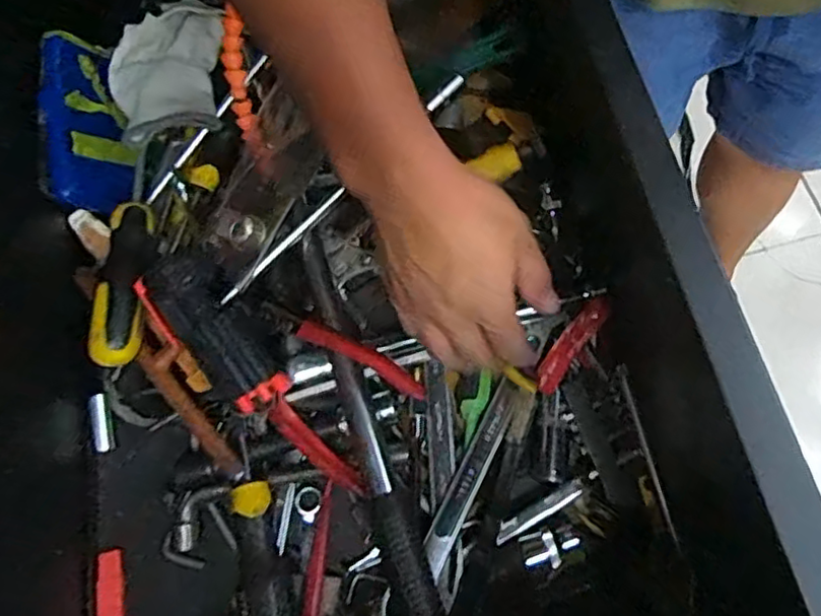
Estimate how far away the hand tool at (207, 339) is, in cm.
42.6
